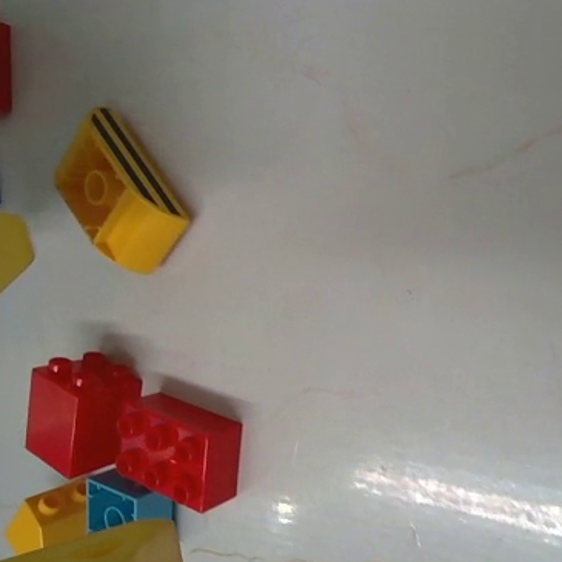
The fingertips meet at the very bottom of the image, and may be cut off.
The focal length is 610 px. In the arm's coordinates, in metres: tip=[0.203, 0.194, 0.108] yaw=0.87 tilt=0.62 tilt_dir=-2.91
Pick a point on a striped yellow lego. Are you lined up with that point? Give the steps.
Striped yellow lego: at (120, 193)
Going straight down, the gripper lands at: (538, 418)
Offset right in the image ≈ -0.156 m
Offset up in the image ≈ 0.071 m
Image right, in the arm's axes = (cos(yaw), sin(yaw)) = (cos(0.87), sin(0.87)) = (0.645, 0.764)
Image up, in the arm's axes = (-sin(yaw), cos(yaw)) = (-0.764, 0.645)
Move = offset right × image right + offset up × image up = -0.156 × (0.645, 0.764) + 0.071 × (-0.764, 0.645) = (-0.155, -0.073) m
Target = tip + move = (0.203, 0.194) + (-0.155, -0.073) = (0.048, 0.121) m
Distance to move = √((-0.155)² + (-0.073)²) = 0.171 m
Lined up (within 0.02 m)? 0.171 ≥ 0.02, so no
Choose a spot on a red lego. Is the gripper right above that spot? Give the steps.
Red lego: at (179, 447)
Going straight down, the gripper lands at: (538, 418)
Offset right in the image ≈ -0.127 m
Offset up in the image ≈ -0.023 m
Image right, in the arm's axes = (cos(yaw), sin(yaw)) = (cos(0.87), sin(0.87)) = (0.645, 0.764)
Image up, in the arm's axes = (-sin(yaw), cos(yaw)) = (-0.764, 0.645)
Move = offset right × image right + offset up × image up = -0.127 × (0.645, 0.764) + (-0.023) × (-0.764, 0.645) = (-0.064, -0.112) m
Target = tip + move = (0.203, 0.194) + (-0.064, -0.112) = (0.139, 0.082) m
Distance to move = √((-0.064)² + (-0.112)²) = 0.129 m
Lined up (within 0.02 m)? 0.129 ≥ 0.02, so no
